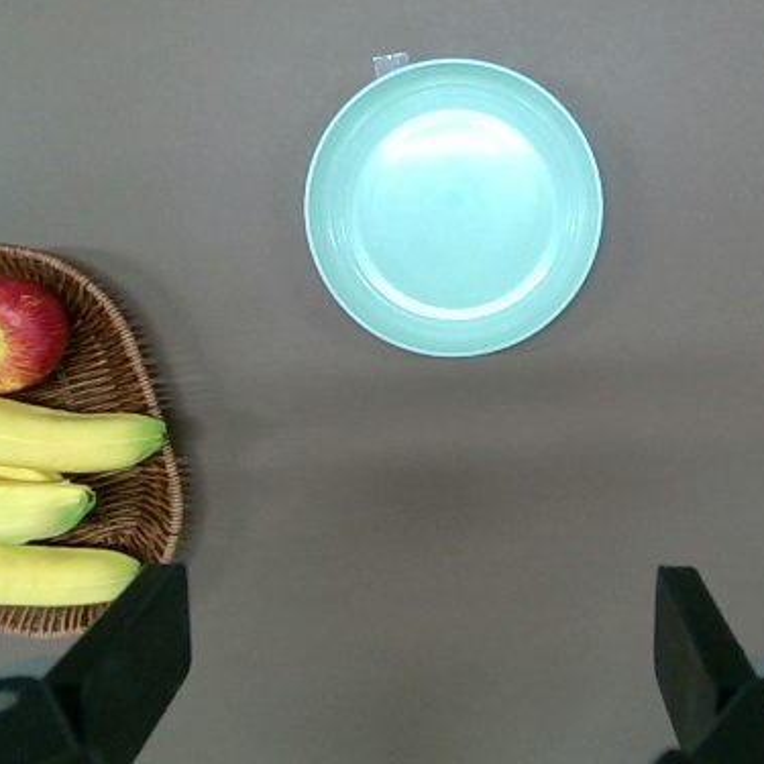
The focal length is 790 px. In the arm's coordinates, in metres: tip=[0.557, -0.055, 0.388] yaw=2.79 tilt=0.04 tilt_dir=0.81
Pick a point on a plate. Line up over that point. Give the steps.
Plate: at (453, 184)
Spot straight below the gripper: (470, 302)
Gap right in the image ≈ -0.010 m
Gap up in the image ≈ 0.082 m
Image right, in the arm's axes = (cos(yaw), sin(yaw)) = (cos(2.79), sin(2.79)) = (-0.939, 0.344)
Image up, in the arm's axes = (-sin(yaw), cos(yaw)) = (-0.344, -0.939)
Move = gap right · image right + gap up · image up = -0.010 · (-0.939, 0.344) + 0.082 · (-0.344, -0.939) = (-0.019, -0.080) m
New position = tip + move = (0.557, -0.055) + (-0.019, -0.080) = (0.538, -0.135) m
Distance to move = √((-0.019)² + (-0.080)²) = 0.082 m
Lined up before moving (within 0.02 m)? 0.082 ≥ 0.02, so no
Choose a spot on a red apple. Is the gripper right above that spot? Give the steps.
Red apple: at (1, 326)
Spot straight below the gripper: (470, 302)
Gap right in the image ≈ -0.297 m
Gap up in the image ≈ -0.001 m
Image right, in the arm's axes = (cos(yaw), sin(yaw)) = (cos(2.79), sin(2.79)) = (-0.939, 0.344)
Image up, in the arm's axes = (-sin(yaw), cos(yaw)) = (-0.344, -0.939)
Move = gap right · image right + gap up · image up = -0.297 · (-0.939, 0.344) + (-0.001) · (-0.344, -0.939) = (0.279, -0.101) m
New position = tip + move = (0.557, -0.055) + (0.279, -0.101) = (0.836, -0.156) m
Distance to move = √(0.279² + (-0.101)²) = 0.297 m
Lined up (within 0.02 m)? 0.297 ≥ 0.02, so no
